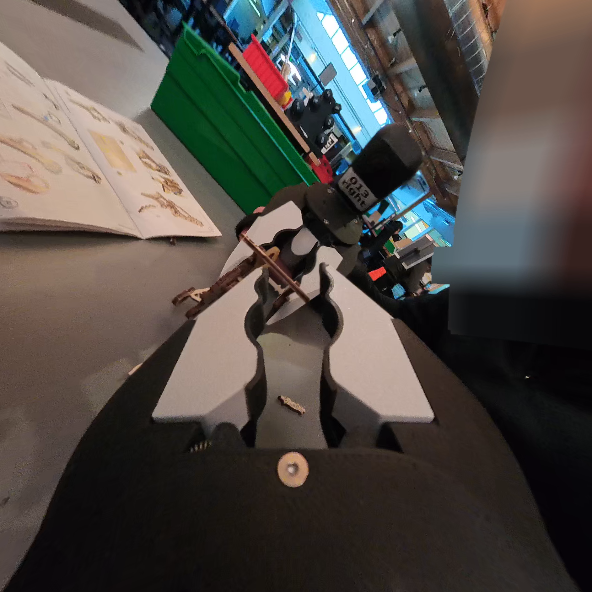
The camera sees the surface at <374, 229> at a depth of 140 in.
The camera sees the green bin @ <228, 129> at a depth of 13 in.
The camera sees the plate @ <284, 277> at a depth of 6 in.
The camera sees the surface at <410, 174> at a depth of 8 in.
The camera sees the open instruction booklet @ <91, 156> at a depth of 8 in.
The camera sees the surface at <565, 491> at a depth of 9 in.
